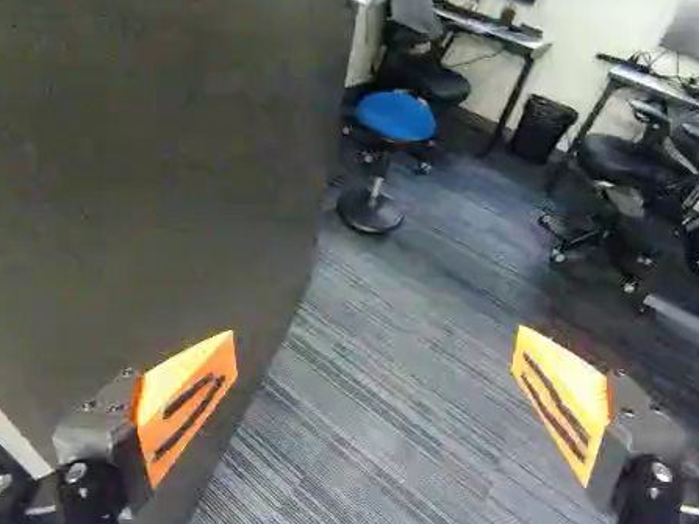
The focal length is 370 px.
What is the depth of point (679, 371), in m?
1.500
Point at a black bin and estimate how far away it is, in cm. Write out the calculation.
Pixel: (541, 129)
Endpoints: (519, 121), (559, 139)
Apparent size = √((559 − 519)² + (139 − 121)²) = 44 px
True size ≈ 31.0 cm
Distance = focal length × true size ÷ apparent size = 370 × 31.0 ÷ 44 = 260.7 cm
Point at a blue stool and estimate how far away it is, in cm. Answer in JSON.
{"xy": [394, 116], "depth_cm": 142.7}
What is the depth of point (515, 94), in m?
2.786
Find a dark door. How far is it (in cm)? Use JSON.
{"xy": [122, 97], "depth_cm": 27.6}
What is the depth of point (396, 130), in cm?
138.3
